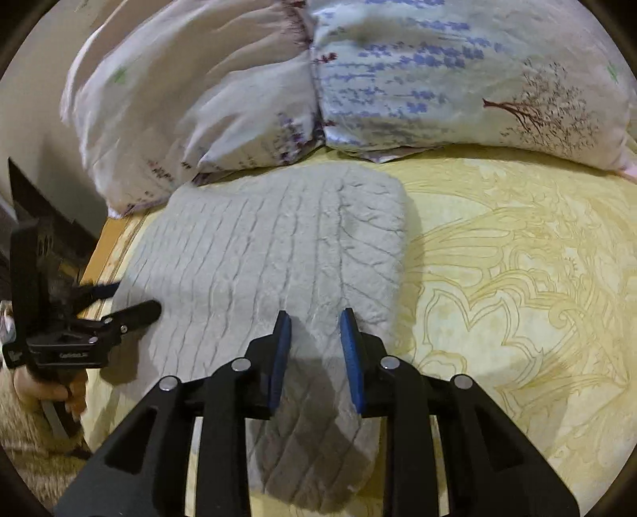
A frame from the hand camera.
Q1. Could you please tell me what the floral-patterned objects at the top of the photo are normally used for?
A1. Resting one's head on

Q2. What is the range offset of the spot at pixel (147, 180) behind the spot at pixel (405, 271)?
A2. 0.130 m.

Q3. Estimate the true distance between the yellow bedspread seen at (518, 278) and the grey knitted garment seen at (279, 255).
A3. 0.155 m

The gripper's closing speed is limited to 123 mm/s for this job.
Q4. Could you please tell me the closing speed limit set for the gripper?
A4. The gripper's closing speed limit is 123 mm/s.

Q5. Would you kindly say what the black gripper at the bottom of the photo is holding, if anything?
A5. Nothing; its jaws are open

Q6. Range to the yellow bedspread seen at (518, 278)?
A6. It's 0.118 m away.

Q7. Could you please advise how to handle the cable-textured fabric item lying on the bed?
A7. Please grip it gently and lift it slowly so that the knit doesn't snag or stretch.

Q8. Which is nearer in depth, the grey knitted garment seen at (279, 255) or the spot at pixel (366, 426)?
A8. The spot at pixel (366, 426) is nearer.

